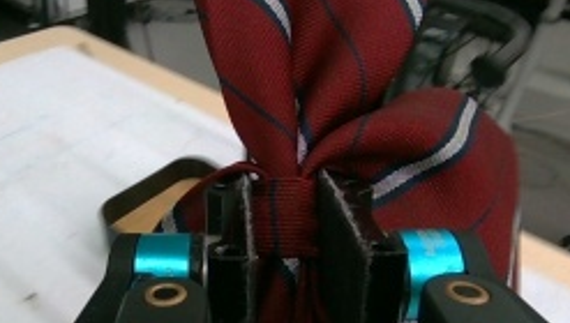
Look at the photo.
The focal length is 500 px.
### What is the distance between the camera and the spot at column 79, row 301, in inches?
12 inches.

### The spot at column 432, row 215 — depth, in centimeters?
11 centimeters.

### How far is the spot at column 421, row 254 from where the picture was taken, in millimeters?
80 millimeters.

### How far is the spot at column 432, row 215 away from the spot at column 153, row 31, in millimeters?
2352 millimeters.

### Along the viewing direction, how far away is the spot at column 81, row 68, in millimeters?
545 millimeters.

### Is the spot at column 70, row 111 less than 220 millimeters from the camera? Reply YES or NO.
NO.

